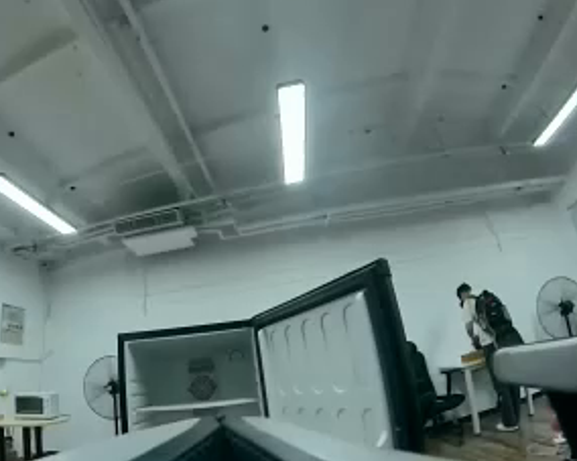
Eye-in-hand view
The picture puts the spot at (185,305) at a depth of 3.69 m.
The z-distance from the camera to the spot at (41,82) is 1.95 m.
The spot at (439,240) sits 4.20 m from the camera.
